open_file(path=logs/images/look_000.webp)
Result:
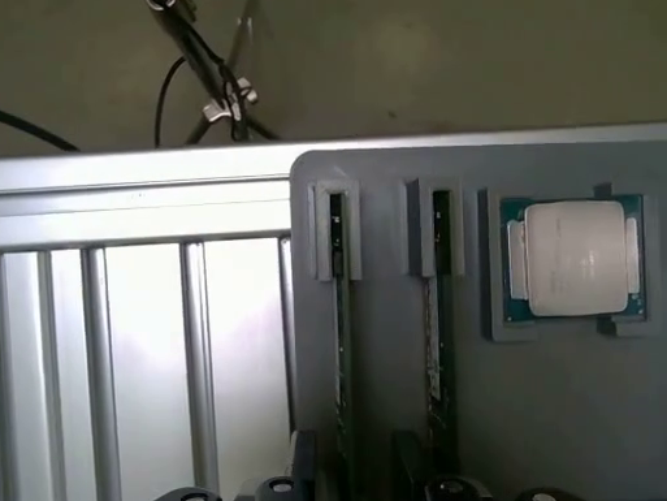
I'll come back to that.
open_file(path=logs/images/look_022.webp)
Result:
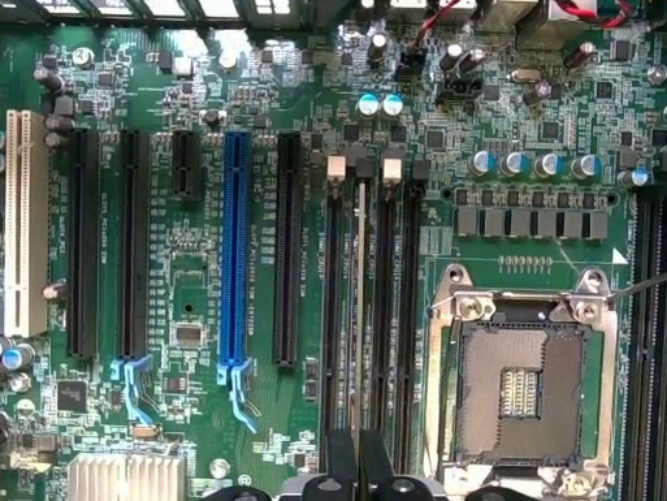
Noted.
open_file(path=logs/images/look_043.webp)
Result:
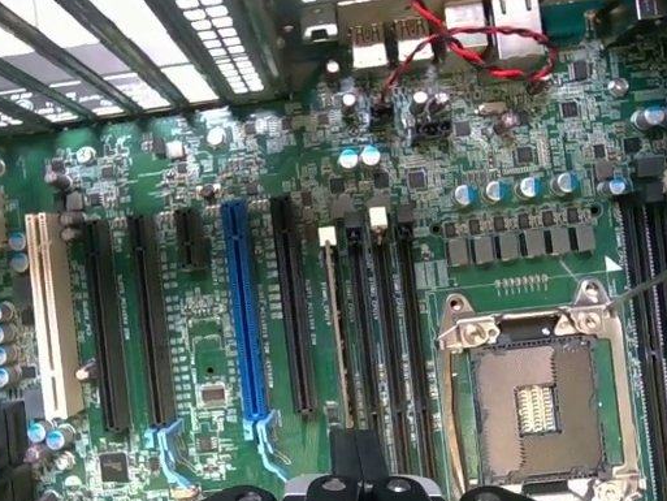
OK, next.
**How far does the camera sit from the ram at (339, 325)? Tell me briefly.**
Around 8.4 in.

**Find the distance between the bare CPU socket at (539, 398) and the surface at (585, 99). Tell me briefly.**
5.0 in or so.

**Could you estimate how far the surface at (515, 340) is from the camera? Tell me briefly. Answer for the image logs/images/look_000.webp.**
It's about 7.9 in away.

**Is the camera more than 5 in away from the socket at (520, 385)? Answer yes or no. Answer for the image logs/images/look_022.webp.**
yes

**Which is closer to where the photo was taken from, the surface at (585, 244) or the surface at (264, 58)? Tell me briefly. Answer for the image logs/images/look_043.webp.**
The surface at (264, 58) is the nearer one.

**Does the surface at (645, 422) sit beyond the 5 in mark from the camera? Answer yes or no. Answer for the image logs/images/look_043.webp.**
yes

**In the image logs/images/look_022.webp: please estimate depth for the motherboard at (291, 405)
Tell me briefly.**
8.2 in.

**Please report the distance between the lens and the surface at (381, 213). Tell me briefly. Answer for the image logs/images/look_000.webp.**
7.8 in from the camera.

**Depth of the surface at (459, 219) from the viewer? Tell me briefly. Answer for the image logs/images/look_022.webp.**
8.0 in, roughly.

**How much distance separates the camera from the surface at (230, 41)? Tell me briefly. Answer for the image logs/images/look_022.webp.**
About 8.0 in.

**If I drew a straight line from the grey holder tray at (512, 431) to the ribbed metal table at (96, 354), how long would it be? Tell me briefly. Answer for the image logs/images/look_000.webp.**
My estimate is 6.7 in.

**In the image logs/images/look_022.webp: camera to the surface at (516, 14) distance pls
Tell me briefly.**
Looks like 7.4 in.

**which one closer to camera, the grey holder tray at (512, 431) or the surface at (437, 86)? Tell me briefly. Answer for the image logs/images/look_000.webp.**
The closer one is the grey holder tray at (512, 431).

